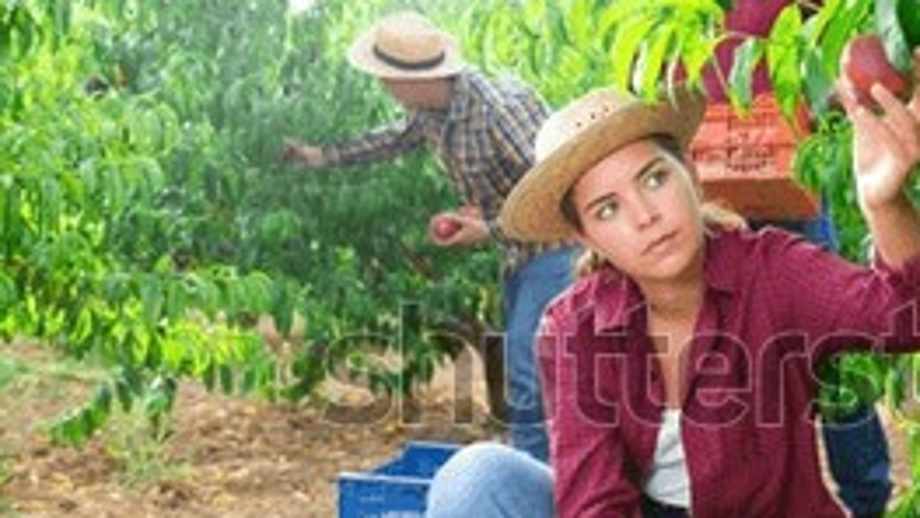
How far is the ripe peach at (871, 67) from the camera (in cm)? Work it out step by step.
Edges: (856, 36), (899, 97)
Physical size ≈ 7.2 cm
Apparent size = √((899 - 856)² + (97 - 36)²) = 75 px
Focal length ≈ 1990 px
Distance from the camera = focal length · physical size / apparent size = 1990 · 7.2 / 75 = 191.0 cm
